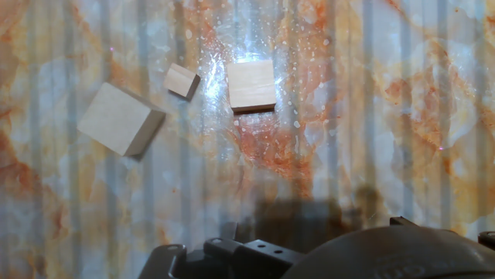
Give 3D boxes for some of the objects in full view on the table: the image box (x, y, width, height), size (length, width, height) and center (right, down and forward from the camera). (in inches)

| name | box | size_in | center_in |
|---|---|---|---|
| wooden block | [77, 83, 88, 73] | [2.5, 2.5, 2.4] | [-5.3, -0.9, 15.7] |
| wooden block | [163, 64, 37, 35] | [1.3, 1.1, 1.2] | [-3.0, -2.6, 16.3] |

